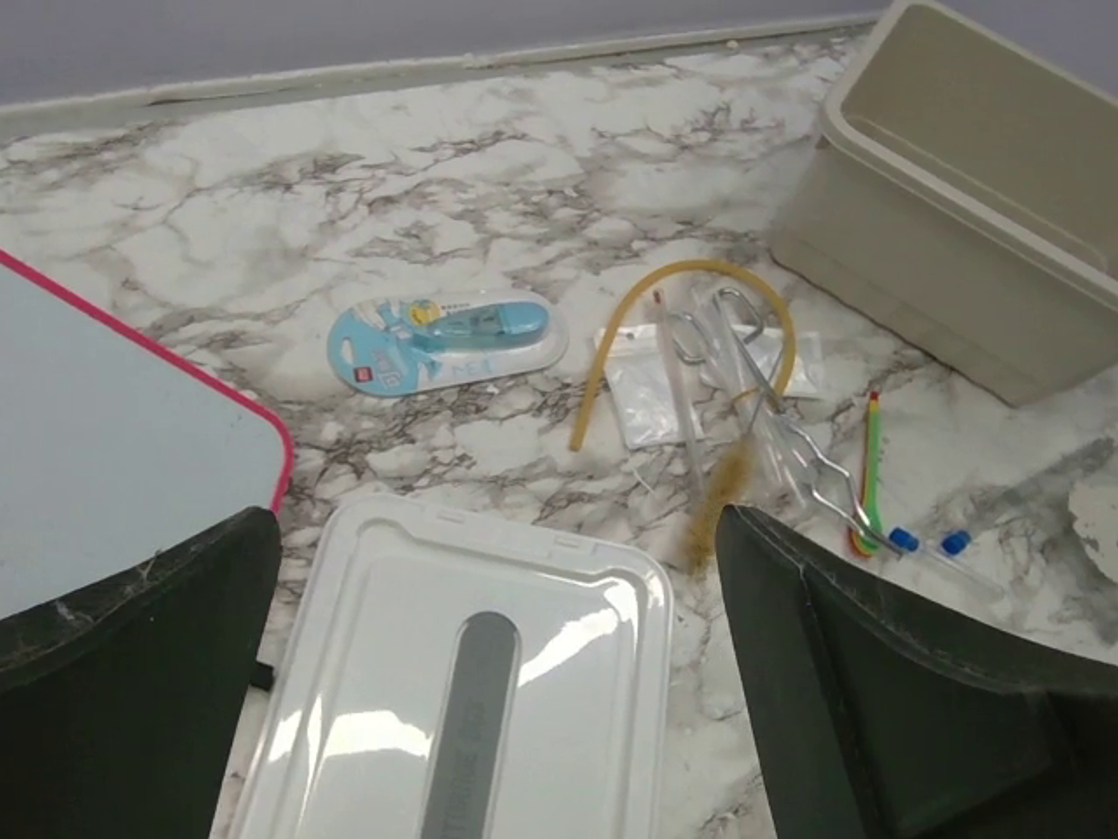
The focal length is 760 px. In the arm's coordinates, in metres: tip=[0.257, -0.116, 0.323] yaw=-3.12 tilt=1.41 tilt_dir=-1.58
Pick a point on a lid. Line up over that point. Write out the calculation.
Lid: at (467, 717)
Going straight down, the gripper lands at: (420, 742)
Gap right in the picture: about 0.024 m
Gap up in the picture: about 0.013 m
Picture right, in the arm's axes = (cos(yaw), sin(yaw)) = (cos(-3.12), sin(-3.12)) = (-1.000, -0.022)
Picture up, in the arm's axes = (-sin(yaw), cos(yaw)) = (0.022, -1.000)
Move = gap right * picture right + gap up * picture up = 0.024 * (-1.000, -0.022) + 0.013 * (0.022, -1.000) = (-0.024, -0.014) m
New position = tip + move = (0.257, -0.116) + (-0.024, -0.014) = (0.233, -0.130) m
Distance to move = sqrt((-0.024)^2 + (-0.014)^2) = 0.028 m
Already lined up (within 0.02 m)? 0.028 >= 0.02, so no
